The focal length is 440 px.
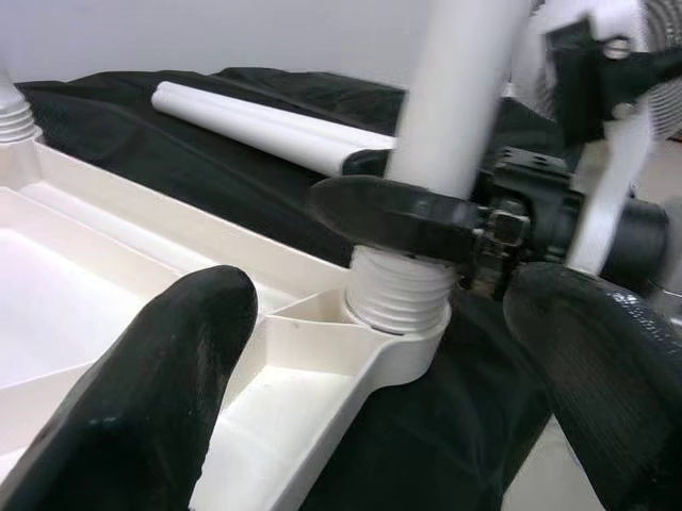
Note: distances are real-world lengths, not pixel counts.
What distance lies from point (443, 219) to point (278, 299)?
13.0 centimetres

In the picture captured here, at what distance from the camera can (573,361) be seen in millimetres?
77

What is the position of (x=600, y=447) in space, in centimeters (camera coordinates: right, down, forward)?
(4.1, 3.2, 7.1)

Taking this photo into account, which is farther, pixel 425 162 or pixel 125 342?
pixel 425 162

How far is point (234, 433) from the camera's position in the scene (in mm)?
188

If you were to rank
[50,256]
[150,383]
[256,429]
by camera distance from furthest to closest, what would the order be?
[50,256], [256,429], [150,383]

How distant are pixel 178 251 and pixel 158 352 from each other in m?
0.24

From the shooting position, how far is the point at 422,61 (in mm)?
168

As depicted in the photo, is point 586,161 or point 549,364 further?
point 586,161

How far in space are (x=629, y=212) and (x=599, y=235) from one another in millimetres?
19

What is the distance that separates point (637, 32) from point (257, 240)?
0.20 m

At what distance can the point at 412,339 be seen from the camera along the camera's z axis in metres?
0.21

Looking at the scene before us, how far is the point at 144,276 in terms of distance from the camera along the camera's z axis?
0.24m

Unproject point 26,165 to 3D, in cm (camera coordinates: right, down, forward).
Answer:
(-24.3, -6.7, 33.0)

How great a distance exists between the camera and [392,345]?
207mm

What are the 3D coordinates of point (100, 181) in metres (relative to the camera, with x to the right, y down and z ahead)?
(-0.171, -0.051, 0.304)

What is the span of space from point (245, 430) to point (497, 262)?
12.7 cm

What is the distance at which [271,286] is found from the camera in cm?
26.4

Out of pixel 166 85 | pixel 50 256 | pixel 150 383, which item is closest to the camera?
pixel 150 383

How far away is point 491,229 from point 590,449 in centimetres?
9.9

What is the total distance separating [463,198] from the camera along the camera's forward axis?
0.584 ft

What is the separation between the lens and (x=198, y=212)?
271 millimetres

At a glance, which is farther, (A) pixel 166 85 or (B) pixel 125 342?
(A) pixel 166 85
